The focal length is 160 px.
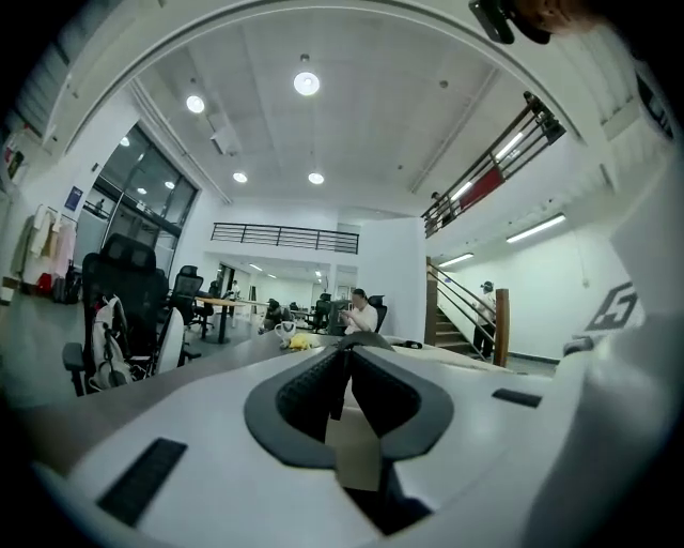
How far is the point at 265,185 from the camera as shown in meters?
5.947

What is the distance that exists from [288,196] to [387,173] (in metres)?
4.173

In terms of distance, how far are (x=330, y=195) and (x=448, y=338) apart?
253.10 inches

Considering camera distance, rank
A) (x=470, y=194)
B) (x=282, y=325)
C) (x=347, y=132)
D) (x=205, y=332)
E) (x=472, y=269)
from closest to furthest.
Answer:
1. (x=282, y=325)
2. (x=205, y=332)
3. (x=470, y=194)
4. (x=472, y=269)
5. (x=347, y=132)

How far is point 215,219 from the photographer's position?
17.977ft

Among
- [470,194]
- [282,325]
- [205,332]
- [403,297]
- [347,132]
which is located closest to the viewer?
[282,325]

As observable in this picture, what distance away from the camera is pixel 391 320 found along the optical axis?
2.055 metres

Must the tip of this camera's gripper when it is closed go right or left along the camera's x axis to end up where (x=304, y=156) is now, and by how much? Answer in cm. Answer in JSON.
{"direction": "left", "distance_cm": 133.0}

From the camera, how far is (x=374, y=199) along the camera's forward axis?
6237 millimetres

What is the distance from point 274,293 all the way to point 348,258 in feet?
13.618

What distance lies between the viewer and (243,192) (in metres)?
6.030

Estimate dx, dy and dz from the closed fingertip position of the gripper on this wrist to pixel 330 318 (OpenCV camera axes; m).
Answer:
(-0.244, 0.983, 3.093)

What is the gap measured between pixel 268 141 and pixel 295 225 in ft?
10.146

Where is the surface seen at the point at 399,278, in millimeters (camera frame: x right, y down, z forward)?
(743, 142, 2027)

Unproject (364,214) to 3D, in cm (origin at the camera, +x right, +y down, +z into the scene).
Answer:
(97.5, -229.6, 666.9)

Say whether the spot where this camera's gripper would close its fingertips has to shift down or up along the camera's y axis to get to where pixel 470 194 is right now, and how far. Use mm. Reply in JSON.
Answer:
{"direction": "up", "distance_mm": 1712}

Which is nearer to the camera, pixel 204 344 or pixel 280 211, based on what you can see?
pixel 204 344

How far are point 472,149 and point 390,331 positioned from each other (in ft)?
20.529

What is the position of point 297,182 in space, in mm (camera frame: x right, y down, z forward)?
(-1798, -3448, 5911)

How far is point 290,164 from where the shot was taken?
201.06 inches

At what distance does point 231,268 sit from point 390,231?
7.102 meters

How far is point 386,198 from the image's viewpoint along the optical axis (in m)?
6.207

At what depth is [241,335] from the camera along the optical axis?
311.6 cm

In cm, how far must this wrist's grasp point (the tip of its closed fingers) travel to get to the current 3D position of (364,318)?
196.2

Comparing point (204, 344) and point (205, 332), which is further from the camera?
point (205, 332)

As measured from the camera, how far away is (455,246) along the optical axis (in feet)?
10.822

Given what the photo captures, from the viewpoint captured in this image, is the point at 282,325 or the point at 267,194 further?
the point at 267,194
